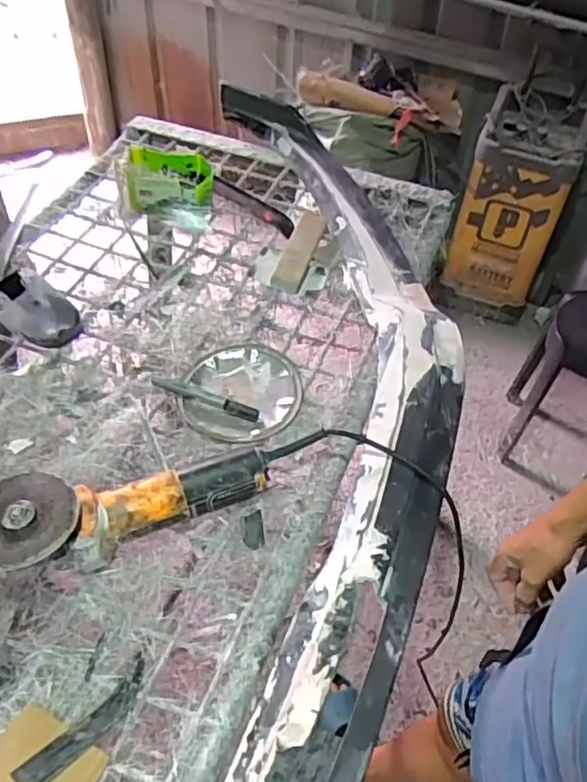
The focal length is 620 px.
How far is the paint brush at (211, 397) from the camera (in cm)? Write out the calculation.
Opposite edges: (150, 379), (259, 417)
Actual span across the view ≈ 14.3 cm
Span in the image = √((259 - 150)² + (417 - 379)²) = 115 px
Distance = focal length × actual span / span in the image = 620 × 14.3 / 115 = 77.1 cm
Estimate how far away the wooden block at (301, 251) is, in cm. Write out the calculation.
Opposite edges: (317, 211), (283, 291)
Actual span across the view ≈ 13.5 cm
Span in the image = √((317 - 283)² + (291 - 211)²) = 87 px
Distance = focal length × actual span / span in the image = 620 × 13.5 / 87 = 96.2 cm
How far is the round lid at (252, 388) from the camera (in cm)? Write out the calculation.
Opposite edges: (179, 400), (302, 400)
Actual span across the view ≈ 15.6 cm
Span in the image = 302 - 179 = 123 px
Distance = focal length × actual span / span in the image = 620 × 15.6 / 123 = 78.6 cm
